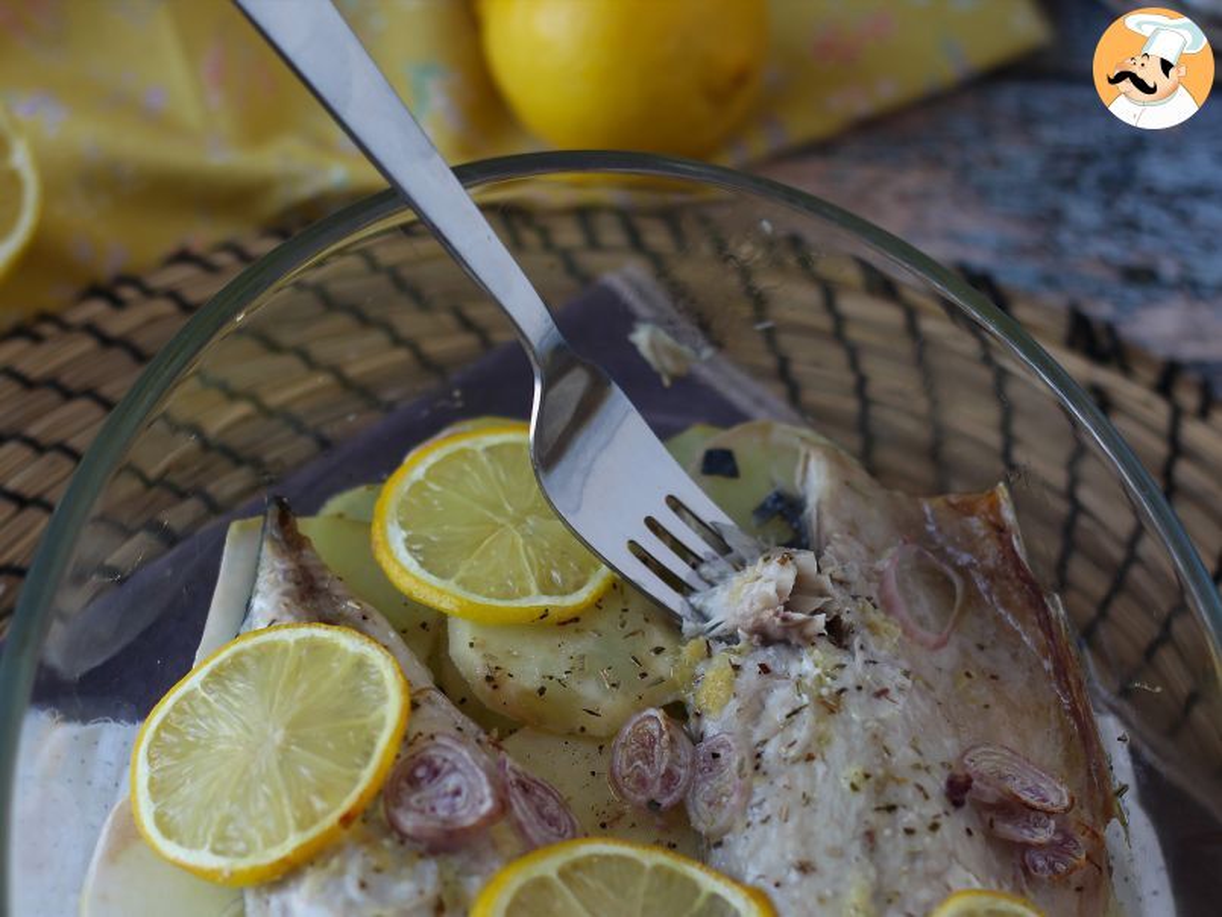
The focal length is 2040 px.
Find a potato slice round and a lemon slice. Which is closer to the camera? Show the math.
Potato slice round: at (573, 664), depth: about 40.3 cm
Lemon slice: at (266, 752), depth: about 36.0 cm
Comparison: 36.0 < 40.3
Closer to the camera: lemon slice
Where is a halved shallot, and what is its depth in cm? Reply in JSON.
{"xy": [444, 793], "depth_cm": 36.2}
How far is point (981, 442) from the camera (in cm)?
46.8
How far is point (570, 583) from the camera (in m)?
0.411
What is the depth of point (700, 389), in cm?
47.7
